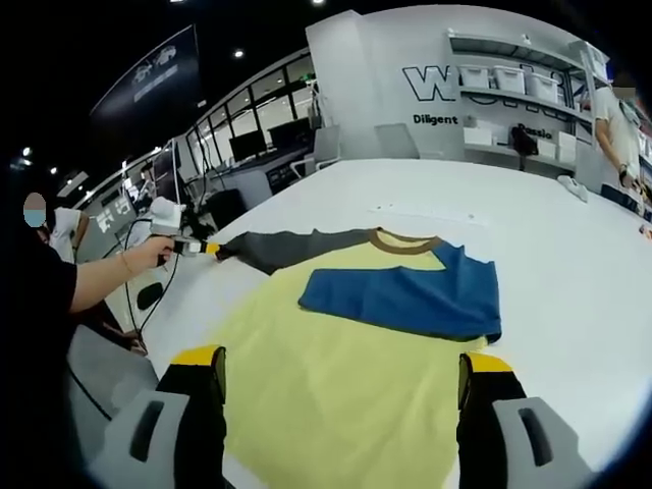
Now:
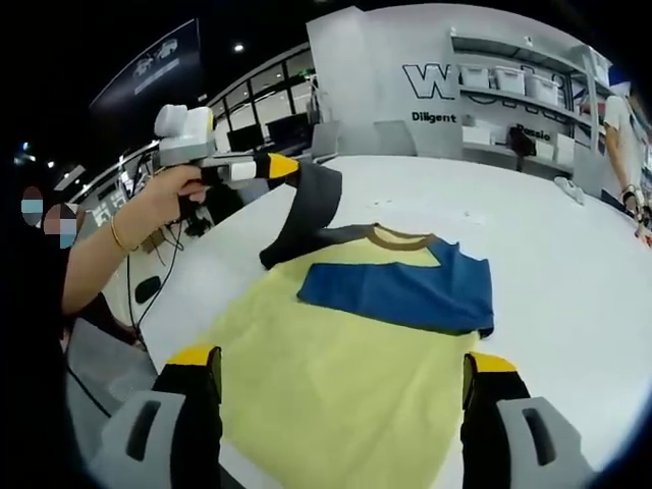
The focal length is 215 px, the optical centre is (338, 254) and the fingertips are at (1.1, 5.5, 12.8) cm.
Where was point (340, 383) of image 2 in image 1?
[343, 391]
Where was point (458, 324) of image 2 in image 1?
[465, 330]
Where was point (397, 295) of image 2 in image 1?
[402, 301]
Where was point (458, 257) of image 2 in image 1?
[464, 260]
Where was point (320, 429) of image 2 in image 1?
[322, 437]
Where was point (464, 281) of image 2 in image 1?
[469, 285]
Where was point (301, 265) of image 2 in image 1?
[302, 271]
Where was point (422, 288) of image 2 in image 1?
[427, 293]
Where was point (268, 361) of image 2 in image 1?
[269, 369]
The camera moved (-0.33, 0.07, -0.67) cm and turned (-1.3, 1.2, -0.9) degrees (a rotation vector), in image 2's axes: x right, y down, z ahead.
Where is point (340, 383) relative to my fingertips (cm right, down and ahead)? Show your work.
Same point in image 1: (343, 391)
Lens distortion: too large to triangulate
Depth by eye: about 20.0 cm
Right of the camera: about 0.3 cm
Down from the camera: about 13.7 cm
Offset = (right, down, depth) - fingertips = (0.3, 13.7, 20.0) - (1.1, 5.5, 12.8) = (-0.8, 8.2, 7.2) cm
Would the fingertips close on that exact spot? no
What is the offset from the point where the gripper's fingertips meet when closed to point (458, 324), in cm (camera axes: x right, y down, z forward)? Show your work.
Same point in image 1: (465, 330)
Lens distortion: too large to triangulate
Depth by eye: about 22.1 cm
Right of the camera: about 14.6 cm
Down from the camera: about 8.4 cm
Offset = (right, down, depth) - fingertips = (14.6, 8.4, 22.1) - (1.1, 5.5, 12.8) = (13.5, 2.9, 9.3) cm
Would the fingertips close on that exact spot? no
